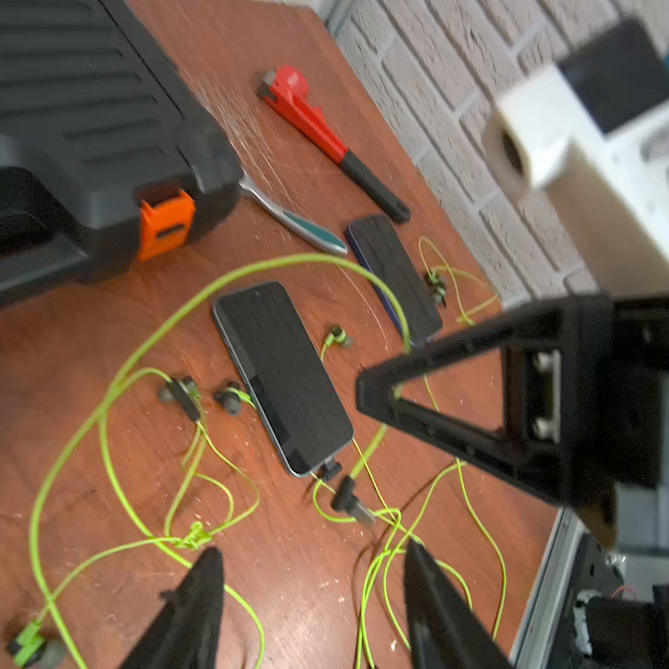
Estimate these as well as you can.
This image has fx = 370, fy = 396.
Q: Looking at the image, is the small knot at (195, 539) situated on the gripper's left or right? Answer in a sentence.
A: The small knot at (195, 539) is positioned to the gripper's left.
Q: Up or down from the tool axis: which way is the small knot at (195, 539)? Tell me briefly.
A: It's down.
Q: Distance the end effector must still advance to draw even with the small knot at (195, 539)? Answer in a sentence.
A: Depth-wise, along the approach, the small knot at (195, 539) lies in front of the fingers by 9.6cm.
